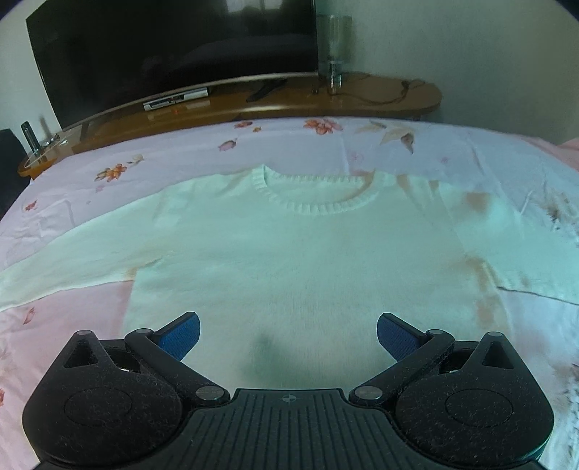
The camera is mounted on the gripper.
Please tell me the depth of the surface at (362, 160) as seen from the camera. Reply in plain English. I'd say 37.2 cm.
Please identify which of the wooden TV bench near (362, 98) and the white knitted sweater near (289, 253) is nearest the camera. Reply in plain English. The white knitted sweater is closer.
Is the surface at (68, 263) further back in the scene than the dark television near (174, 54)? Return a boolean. False
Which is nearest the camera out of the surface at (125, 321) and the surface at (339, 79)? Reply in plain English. The surface at (125, 321), it seems.
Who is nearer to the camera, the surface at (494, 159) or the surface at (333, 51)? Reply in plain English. The surface at (494, 159) is the nearer one.
